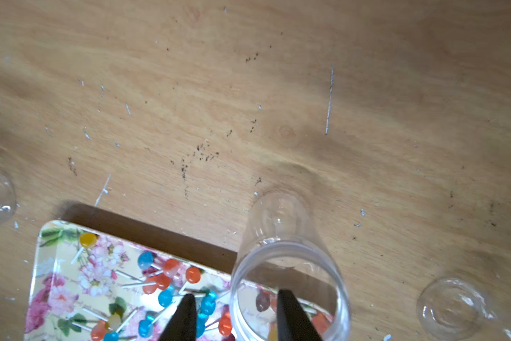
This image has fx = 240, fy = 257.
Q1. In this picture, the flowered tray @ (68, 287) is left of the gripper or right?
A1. From what I can see, left.

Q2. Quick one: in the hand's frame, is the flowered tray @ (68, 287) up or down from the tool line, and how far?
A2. You'd move 12.7 cm down.

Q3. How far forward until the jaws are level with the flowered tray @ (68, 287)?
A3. Looks like 10.8 cm.

